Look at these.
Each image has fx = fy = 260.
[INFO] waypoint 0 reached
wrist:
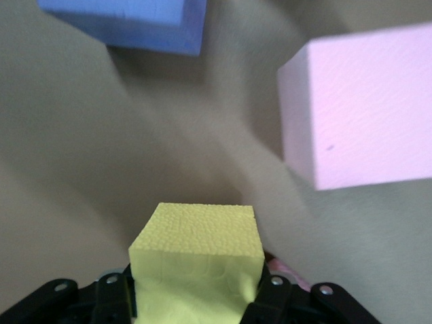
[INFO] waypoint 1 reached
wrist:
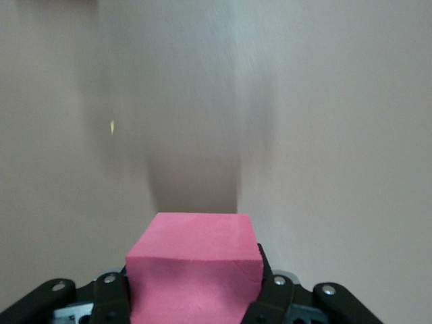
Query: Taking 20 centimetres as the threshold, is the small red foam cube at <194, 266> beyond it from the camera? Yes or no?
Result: No.
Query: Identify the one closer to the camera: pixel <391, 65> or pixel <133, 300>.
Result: Pixel <133, 300>.
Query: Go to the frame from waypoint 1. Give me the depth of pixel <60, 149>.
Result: Approximately 20.5 centimetres.
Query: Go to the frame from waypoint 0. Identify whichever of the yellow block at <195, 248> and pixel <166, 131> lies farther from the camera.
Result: Pixel <166, 131>.
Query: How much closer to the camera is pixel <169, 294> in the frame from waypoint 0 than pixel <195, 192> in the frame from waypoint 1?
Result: 9.2 centimetres.
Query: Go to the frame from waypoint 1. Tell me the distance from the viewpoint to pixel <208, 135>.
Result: Approximately 20.2 centimetres.
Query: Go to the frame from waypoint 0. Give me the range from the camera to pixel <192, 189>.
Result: Approximately 17.9 centimetres.
